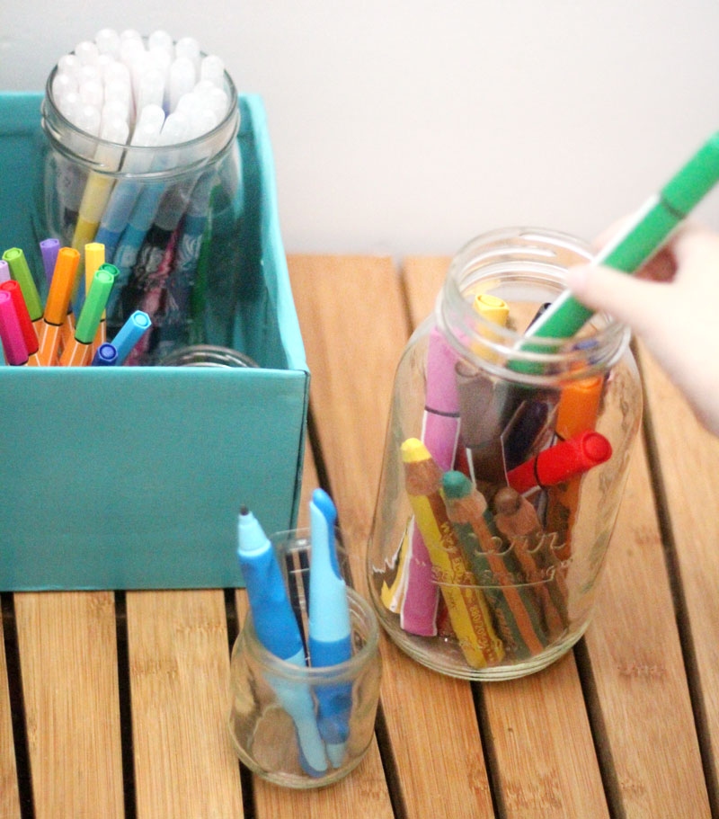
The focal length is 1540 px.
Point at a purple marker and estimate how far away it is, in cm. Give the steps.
Pixel: (443, 458)
Edge pixels: (416, 633), (440, 333)
Span in pixels = sqrt((440 - 416)^2 + (633 - 333)^2) = 301 px
Physical span: about 13.3 cm
Distance = focal length * physical span / span in pixels = 1540 * 13.3 / 301 = 68.0 cm
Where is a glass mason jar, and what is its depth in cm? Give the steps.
Pixel: (500, 466)
Edge pixels: (471, 678), (532, 228)
Span in pixels = sqrt((532 - 471)^2 + (678 - 228)^2) = 454 px
Physical span: about 20.4 cm
Distance = focal length * physical span / span in pixels = 1540 * 20.4 / 454 = 69.2 cm
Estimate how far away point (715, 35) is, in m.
0.86
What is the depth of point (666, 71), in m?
0.88
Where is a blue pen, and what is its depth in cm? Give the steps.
Pixel: (328, 624)
Edge pixels: (320, 489), (336, 767)
Span in pixels = sqrt((336 - 320)^2 + (767 - 489)^2) = 278 px
Physical span: about 11.9 cm
Distance = focal length * physical span / span in pixels = 1540 * 11.9 / 278 = 65.9 cm
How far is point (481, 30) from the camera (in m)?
0.84
